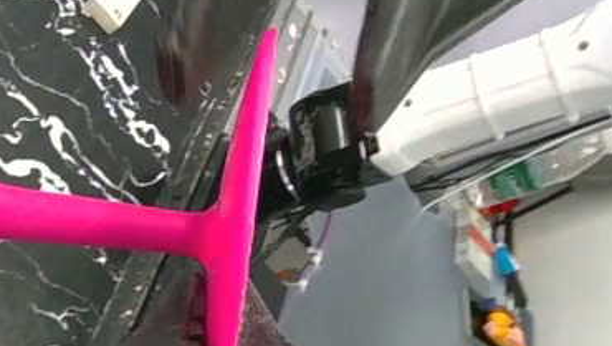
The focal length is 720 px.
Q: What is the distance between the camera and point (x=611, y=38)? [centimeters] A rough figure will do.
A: approximately 49 cm
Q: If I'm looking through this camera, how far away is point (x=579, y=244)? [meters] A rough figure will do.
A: approximately 2.96 m
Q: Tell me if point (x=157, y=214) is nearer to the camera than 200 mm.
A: yes
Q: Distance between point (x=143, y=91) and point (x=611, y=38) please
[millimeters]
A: approximately 346 mm
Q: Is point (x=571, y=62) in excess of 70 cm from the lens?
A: no
